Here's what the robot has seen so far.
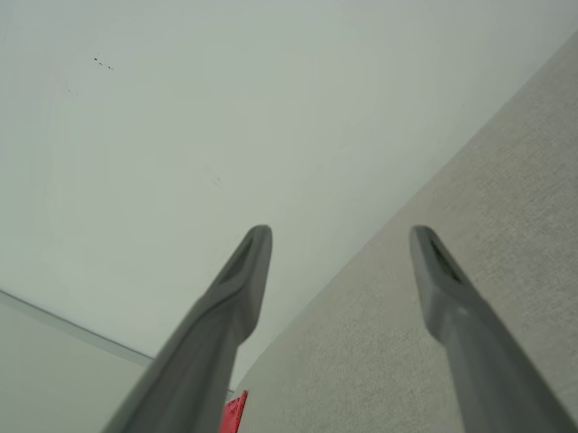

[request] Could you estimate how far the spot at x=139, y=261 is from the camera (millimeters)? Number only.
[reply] 890
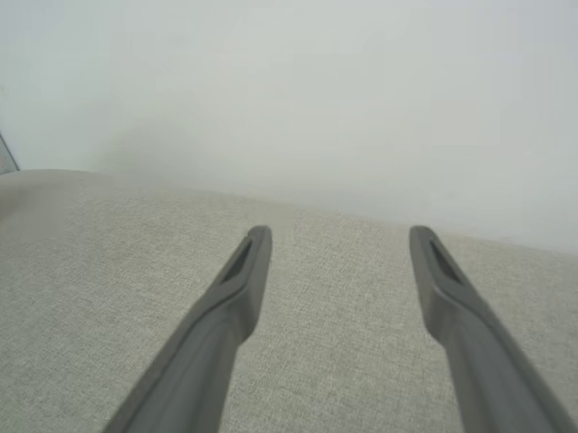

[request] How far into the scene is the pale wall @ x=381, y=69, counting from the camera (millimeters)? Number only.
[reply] 425
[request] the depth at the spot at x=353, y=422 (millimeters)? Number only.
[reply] 182
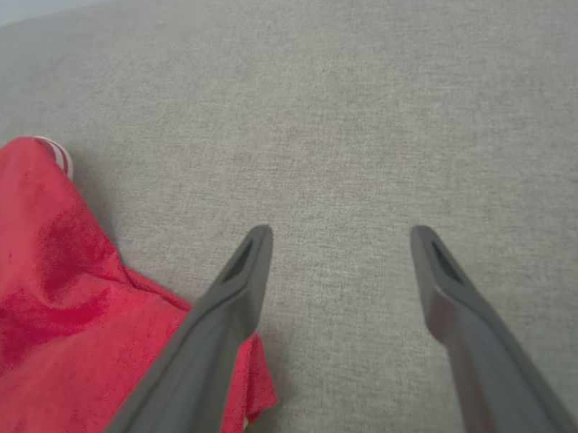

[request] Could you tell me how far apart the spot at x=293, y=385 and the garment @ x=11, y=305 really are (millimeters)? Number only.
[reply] 149
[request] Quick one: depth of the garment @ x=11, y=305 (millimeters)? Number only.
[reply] 190
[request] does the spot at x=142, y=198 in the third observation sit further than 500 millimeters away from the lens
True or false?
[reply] False
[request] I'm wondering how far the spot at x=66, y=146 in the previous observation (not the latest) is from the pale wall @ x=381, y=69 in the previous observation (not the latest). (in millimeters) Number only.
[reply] 697
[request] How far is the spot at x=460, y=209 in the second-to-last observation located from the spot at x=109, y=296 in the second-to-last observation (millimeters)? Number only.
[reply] 428
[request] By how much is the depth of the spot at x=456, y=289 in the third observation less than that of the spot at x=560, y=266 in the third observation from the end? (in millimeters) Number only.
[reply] 110
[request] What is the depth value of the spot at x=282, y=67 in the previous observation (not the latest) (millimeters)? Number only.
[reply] 485
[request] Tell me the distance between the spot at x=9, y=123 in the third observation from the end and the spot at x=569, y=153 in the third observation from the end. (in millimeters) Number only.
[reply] 920
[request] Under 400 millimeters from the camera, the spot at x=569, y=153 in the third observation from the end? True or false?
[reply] True
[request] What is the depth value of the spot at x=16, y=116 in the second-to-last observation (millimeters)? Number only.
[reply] 829
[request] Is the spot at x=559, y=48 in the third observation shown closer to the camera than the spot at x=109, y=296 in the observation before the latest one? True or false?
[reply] True
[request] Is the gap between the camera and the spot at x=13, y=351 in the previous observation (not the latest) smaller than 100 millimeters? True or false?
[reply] False
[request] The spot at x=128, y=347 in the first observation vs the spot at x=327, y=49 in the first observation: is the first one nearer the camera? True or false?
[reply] False
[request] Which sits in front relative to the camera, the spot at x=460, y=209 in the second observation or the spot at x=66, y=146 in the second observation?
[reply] spot at x=460, y=209 in the second observation
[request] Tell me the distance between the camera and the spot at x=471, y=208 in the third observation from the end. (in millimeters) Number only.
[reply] 300
